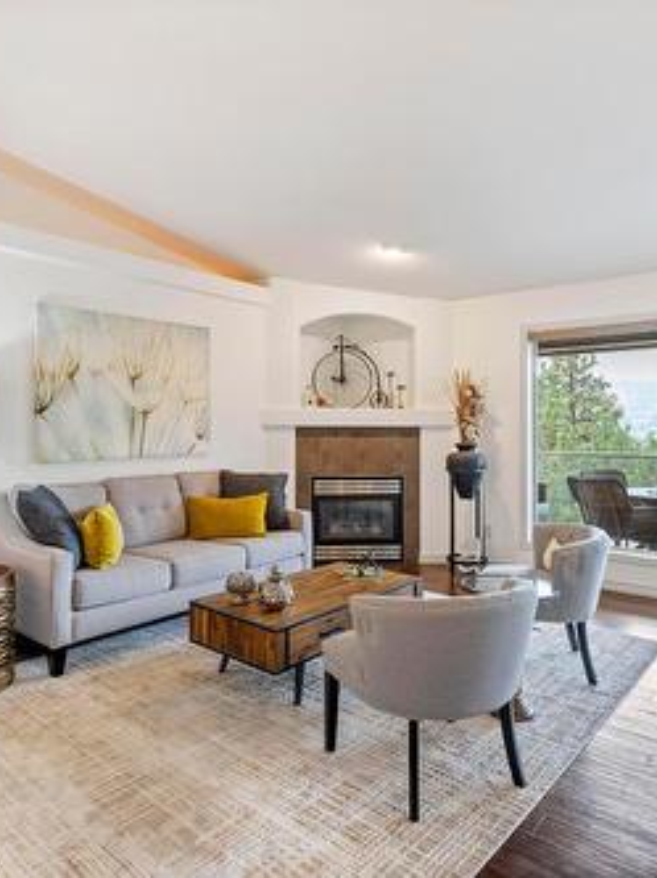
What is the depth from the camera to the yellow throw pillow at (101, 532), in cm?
341.8
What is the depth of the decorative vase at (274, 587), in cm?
293.6
